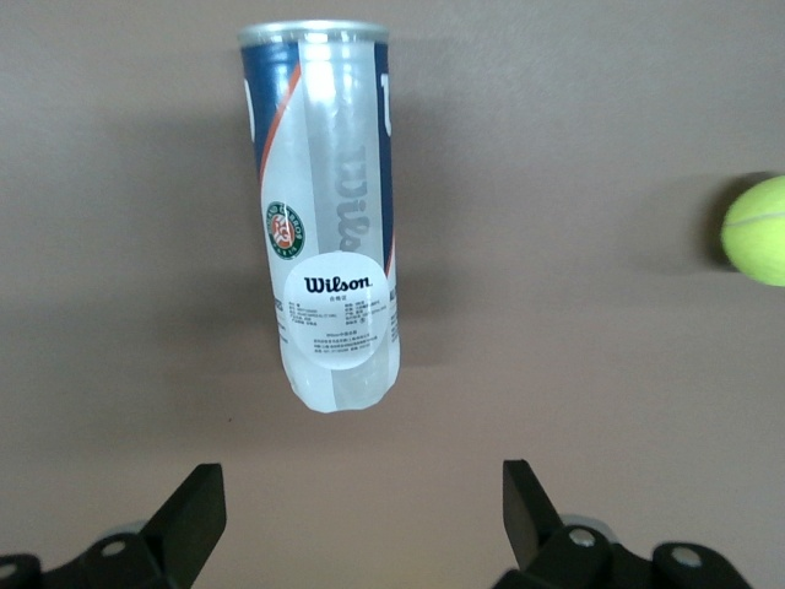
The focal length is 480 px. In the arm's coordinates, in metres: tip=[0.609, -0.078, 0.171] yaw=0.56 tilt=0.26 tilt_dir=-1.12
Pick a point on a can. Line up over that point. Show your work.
Can: pixel (317, 74)
Spot straight below the gripper: (380, 326)
Offset right in the picture: about -0.026 m
Offset up in the picture: about 0.131 m
Picture right, in the arm's axes = (cos(yaw), sin(yaw)) = (cos(0.56), sin(0.56)) = (0.847, 0.531)
Picture up, in the arm's axes = (-sin(yaw), cos(yaw)) = (-0.531, 0.847)
Move = offset right * picture right + offset up * picture up = -0.026 * (0.847, 0.531) + 0.131 * (-0.531, 0.847) = (-0.092, 0.097) m
New position = tip + move = (0.609, -0.078) + (-0.092, 0.097) = (0.517, 0.019) m
Distance to move = sqrt((-0.092)^2 + 0.097^2) = 0.134 m
Lined up to begin with (within 0.02 m)? 0.134 >= 0.02, so no
